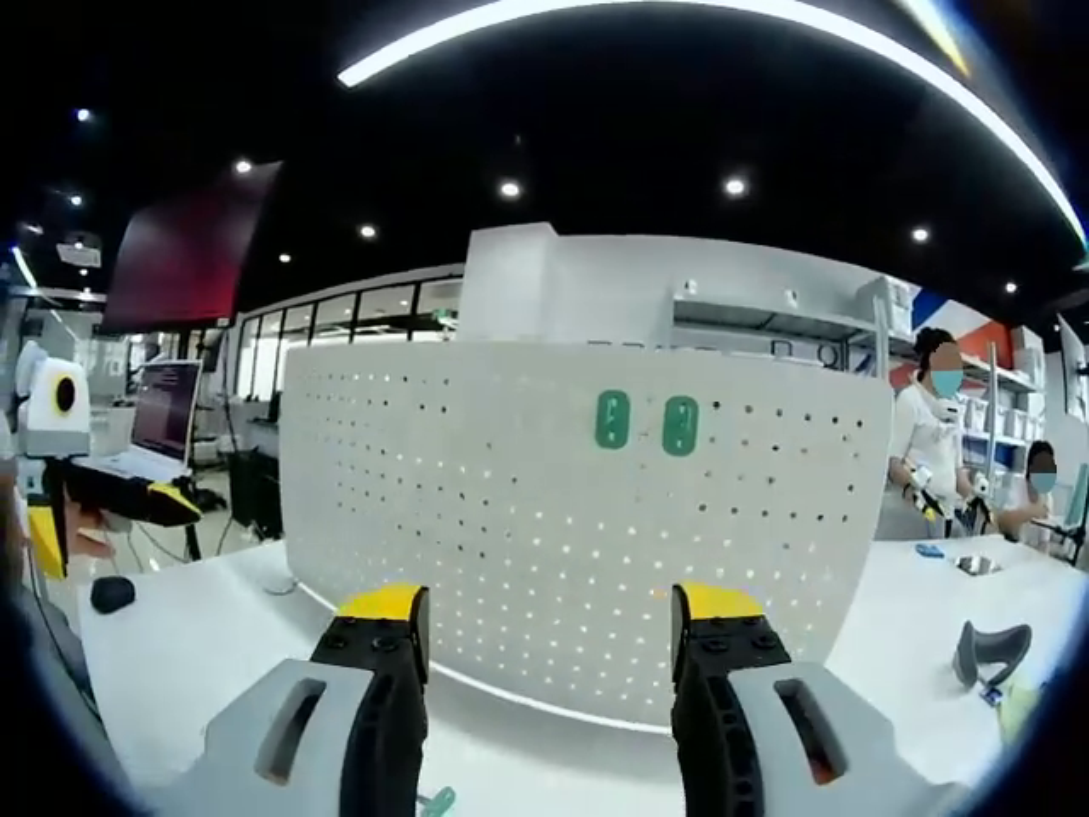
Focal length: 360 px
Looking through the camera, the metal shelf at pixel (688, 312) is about 85 in away.
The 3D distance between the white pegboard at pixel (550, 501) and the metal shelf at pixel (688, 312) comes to 88 in.
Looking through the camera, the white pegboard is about 11 in away.
